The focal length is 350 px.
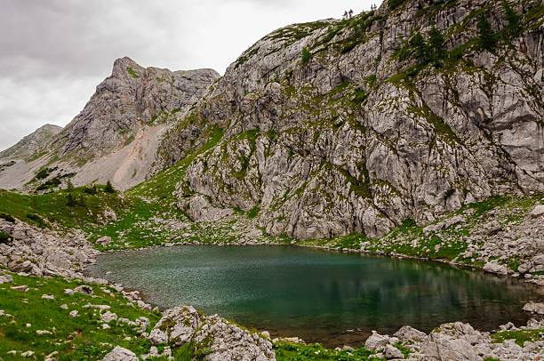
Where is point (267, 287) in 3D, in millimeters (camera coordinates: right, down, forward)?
(-745, 16319, 52781)

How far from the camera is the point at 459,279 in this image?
52.6 m

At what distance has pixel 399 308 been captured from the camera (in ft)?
134

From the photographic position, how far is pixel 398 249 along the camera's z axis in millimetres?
76500

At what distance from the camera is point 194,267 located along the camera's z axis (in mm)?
69062

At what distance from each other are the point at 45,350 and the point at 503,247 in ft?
210

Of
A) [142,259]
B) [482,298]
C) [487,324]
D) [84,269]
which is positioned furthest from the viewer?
[142,259]

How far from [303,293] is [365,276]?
14488mm

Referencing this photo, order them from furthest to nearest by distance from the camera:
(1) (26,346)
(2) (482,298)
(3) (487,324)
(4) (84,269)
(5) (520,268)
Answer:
(4) (84,269) > (5) (520,268) > (2) (482,298) > (3) (487,324) > (1) (26,346)

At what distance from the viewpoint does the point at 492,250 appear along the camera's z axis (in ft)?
195

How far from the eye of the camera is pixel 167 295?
159 feet

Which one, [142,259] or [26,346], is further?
[142,259]

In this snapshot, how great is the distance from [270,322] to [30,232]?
51976 mm

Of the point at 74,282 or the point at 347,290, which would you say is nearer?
the point at 74,282

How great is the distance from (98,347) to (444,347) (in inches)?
842

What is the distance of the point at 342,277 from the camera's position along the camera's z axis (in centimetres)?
5744

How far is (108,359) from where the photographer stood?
19094mm

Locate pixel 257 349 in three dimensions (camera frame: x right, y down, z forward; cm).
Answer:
(-88, 1018, 2083)

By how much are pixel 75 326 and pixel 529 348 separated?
3182 cm

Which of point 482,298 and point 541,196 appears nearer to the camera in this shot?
point 482,298

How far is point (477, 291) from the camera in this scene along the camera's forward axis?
46.0 m

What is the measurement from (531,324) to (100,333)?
36847mm

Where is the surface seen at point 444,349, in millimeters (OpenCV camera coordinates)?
(10837, 10669, 21828)
